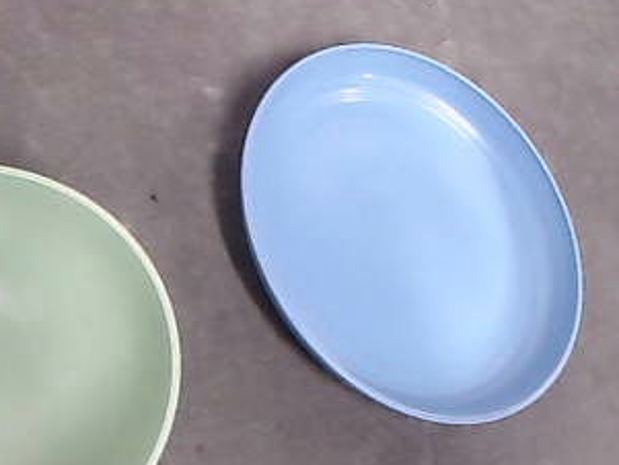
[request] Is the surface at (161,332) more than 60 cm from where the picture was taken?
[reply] no
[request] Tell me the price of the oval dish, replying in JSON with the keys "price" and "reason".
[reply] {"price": null, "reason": "The price can't be told from the photo."}
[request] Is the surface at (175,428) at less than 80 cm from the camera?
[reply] yes
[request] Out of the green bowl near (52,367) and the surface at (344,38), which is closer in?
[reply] green bowl near (52,367)
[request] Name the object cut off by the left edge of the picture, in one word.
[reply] Bowl
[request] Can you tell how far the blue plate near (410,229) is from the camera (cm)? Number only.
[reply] 48.3
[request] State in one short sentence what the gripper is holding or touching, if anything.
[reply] No gripper is visible in the photo, and nothing is seen being held or touched.
